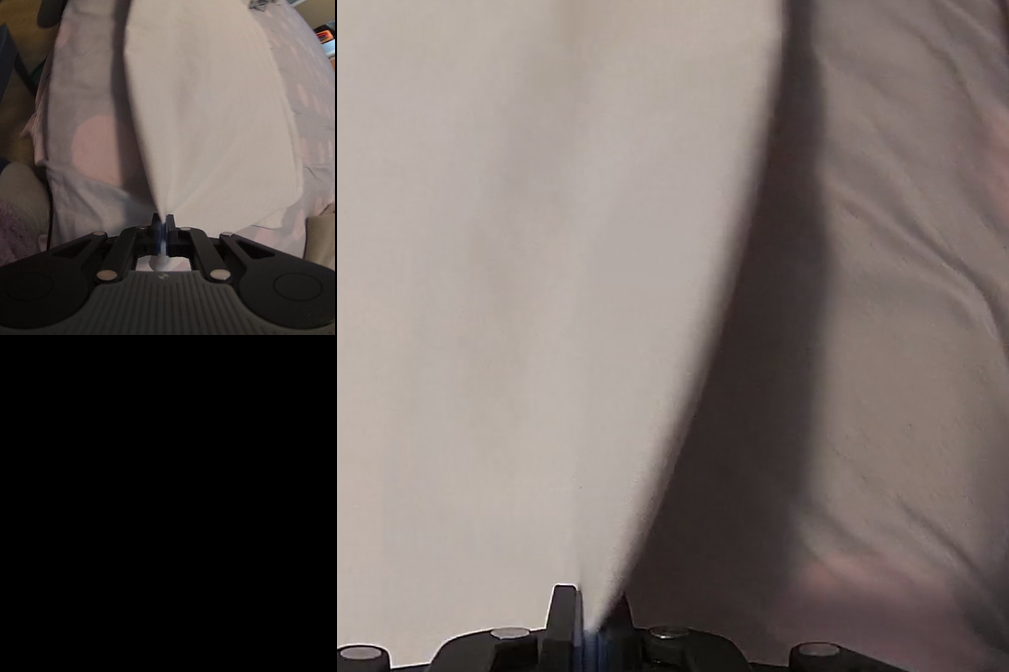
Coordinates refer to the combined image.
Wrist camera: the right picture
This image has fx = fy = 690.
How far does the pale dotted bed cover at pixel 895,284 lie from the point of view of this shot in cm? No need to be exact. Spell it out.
Nineteen centimetres
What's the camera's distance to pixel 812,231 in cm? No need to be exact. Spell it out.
Nineteen centimetres
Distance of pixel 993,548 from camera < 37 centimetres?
Yep
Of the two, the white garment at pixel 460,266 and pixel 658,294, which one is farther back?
The white garment at pixel 460,266
